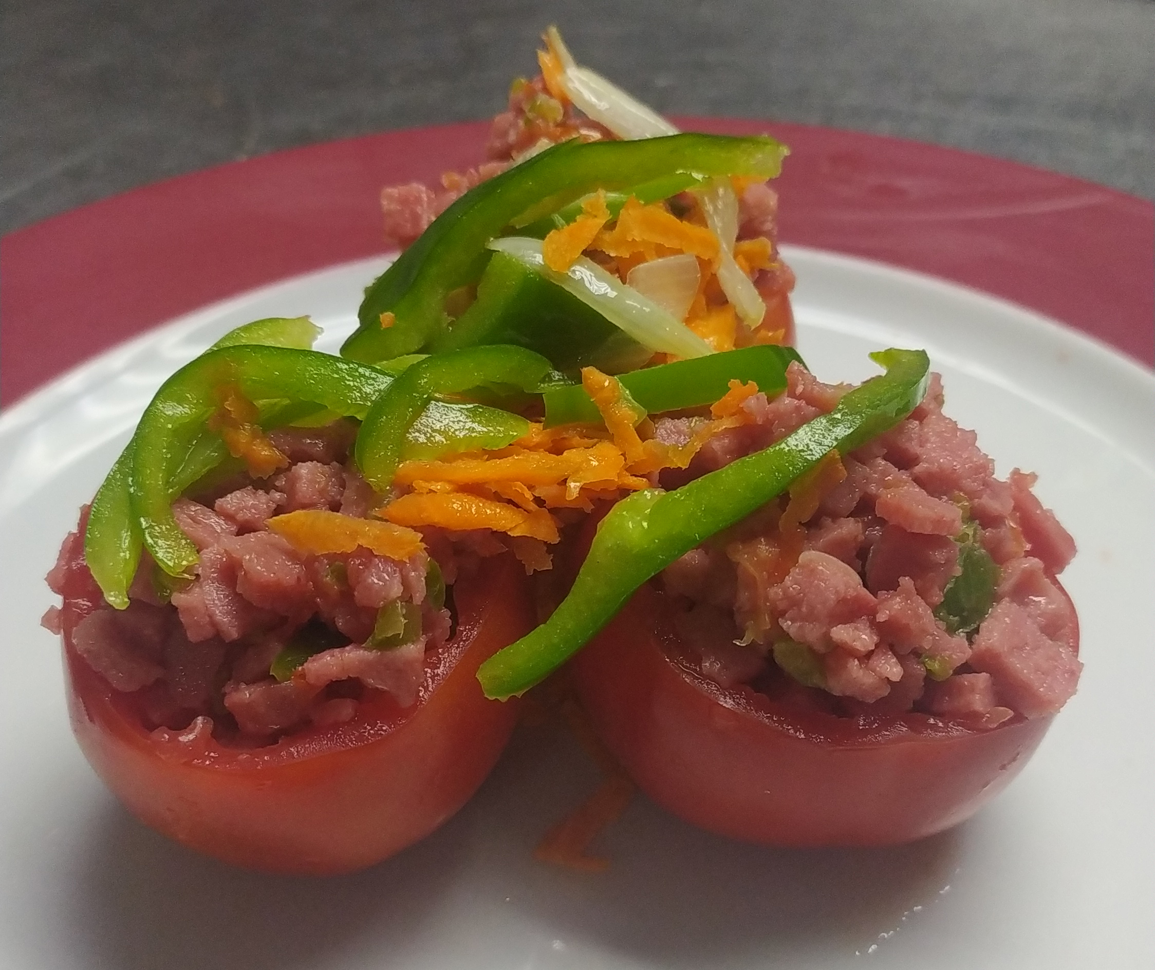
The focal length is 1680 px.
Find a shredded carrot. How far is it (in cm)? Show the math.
Location: (469, 515)
Opposite edges: (386, 506), (557, 524)
Size in pixels = √((557 - 386)² + (524 - 506)²) = 172 px
Physical size ≈ 2.1 cm
Depth = focal length × physical size / size in pixels = 1680 × 2.1 / 172 = 20.5 cm
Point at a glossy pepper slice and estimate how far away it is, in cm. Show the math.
Location: (695, 520)
Opposite edges: (477, 675), (924, 357)
Size in pixels = √((924 - 477)² + (675 - 357)²) = 549 px
Physical size ≈ 6.5 cm
Depth = focal length × physical size / size in pixels = 1680 × 6.5 / 549 = 19.9 cm
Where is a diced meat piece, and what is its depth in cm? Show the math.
Location: (371, 669)
Opposite edges: (301, 665), (424, 671)
Size in pixels = √((424 - 301)² + (671 - 665)²) = 123 px
Physical size ≈ 1.4 cm
Depth = focal length × physical size / size in pixels = 1680 × 1.4 / 123 = 19.1 cm
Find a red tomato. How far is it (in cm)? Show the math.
Location: (782, 749)
Opposite edges: (584, 701), (990, 798)
Size in pixels = √((990 - 584)² + (798 - 701)²) = 417 px
Physical size ≈ 5.1 cm
Depth = focal length × physical size / size in pixels = 1680 × 5.1 / 417 = 20.5 cm
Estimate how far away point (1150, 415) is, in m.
0.277
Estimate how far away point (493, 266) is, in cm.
22.3
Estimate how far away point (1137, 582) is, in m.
0.252
